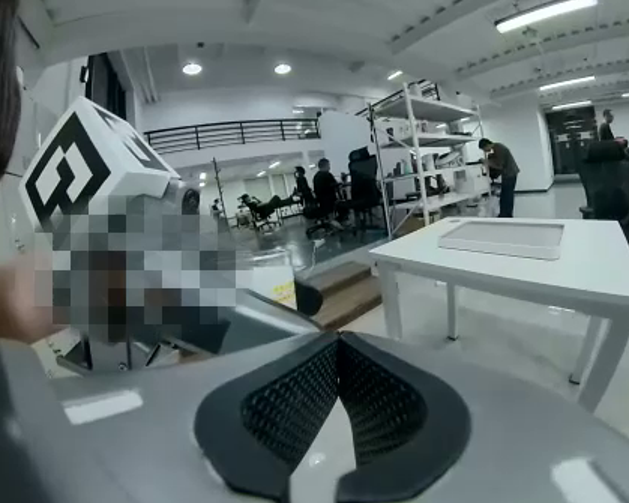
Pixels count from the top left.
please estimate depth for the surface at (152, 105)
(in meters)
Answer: 5.40 meters.
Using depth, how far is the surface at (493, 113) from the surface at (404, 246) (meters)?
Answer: 7.18 meters.
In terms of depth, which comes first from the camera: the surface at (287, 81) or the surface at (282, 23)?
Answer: The surface at (282, 23).
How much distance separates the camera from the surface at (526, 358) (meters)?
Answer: 0.80 meters.
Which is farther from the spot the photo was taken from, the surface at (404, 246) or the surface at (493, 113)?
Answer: The surface at (493, 113).
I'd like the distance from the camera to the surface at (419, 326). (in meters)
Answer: 1.35 meters.
